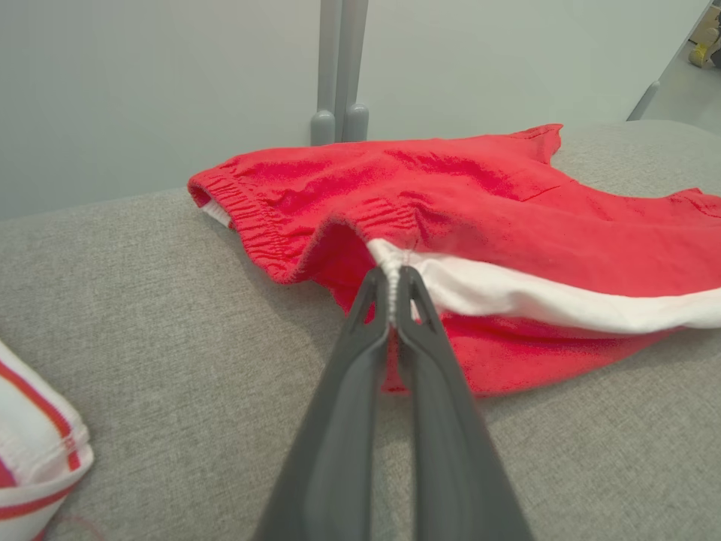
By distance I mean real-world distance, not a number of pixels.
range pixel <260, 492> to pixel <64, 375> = 8.3 cm
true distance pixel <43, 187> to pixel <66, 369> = 39.2 cm
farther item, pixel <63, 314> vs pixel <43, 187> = pixel <43, 187>
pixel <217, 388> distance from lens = 14.2 cm
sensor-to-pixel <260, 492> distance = 12.3 cm
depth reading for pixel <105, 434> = 12.6 cm
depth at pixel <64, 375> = 13.6 cm
